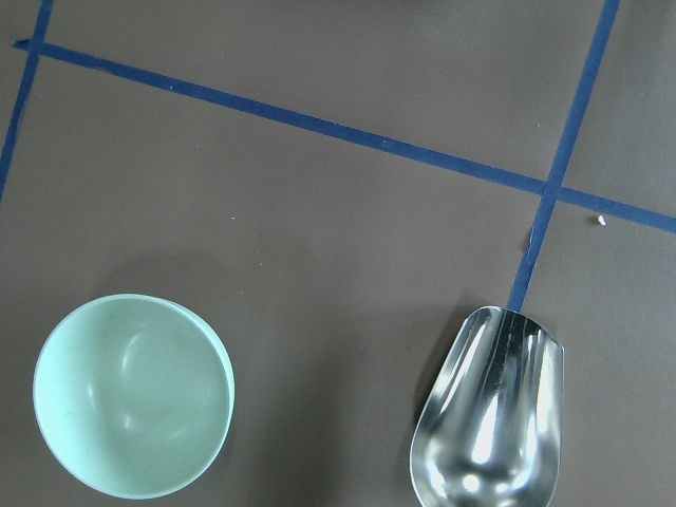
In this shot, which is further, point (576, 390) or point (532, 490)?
point (576, 390)

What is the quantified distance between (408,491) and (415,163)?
0.786ft

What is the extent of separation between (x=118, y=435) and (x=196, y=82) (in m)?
0.268

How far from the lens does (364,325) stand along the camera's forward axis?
1.173 feet

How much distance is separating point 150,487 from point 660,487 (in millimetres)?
355

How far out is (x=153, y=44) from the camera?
365mm

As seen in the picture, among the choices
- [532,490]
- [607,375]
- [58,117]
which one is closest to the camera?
[532,490]

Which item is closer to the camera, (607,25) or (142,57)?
(607,25)

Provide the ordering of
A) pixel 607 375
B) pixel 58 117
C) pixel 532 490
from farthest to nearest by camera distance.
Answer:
pixel 58 117, pixel 607 375, pixel 532 490

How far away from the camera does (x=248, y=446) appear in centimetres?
36.8

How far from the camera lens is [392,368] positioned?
0.357 m

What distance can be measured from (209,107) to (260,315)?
0.522 ft

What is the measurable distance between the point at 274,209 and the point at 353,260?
7.0 cm

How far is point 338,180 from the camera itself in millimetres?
356

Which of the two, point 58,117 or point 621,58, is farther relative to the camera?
point 58,117

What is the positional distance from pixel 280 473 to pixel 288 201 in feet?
0.669

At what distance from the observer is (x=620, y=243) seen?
341mm

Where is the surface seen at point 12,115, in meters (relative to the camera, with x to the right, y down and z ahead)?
(-0.253, -0.105, 0.376)

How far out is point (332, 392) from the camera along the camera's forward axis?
14.22 inches

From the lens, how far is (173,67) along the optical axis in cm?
36.4

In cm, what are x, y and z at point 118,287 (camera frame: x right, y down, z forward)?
(-16.8, 2.7, 37.3)

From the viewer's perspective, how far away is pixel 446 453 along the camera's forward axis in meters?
0.330

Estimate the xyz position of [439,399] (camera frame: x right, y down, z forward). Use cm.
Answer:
(6.8, 10.0, 32.9)
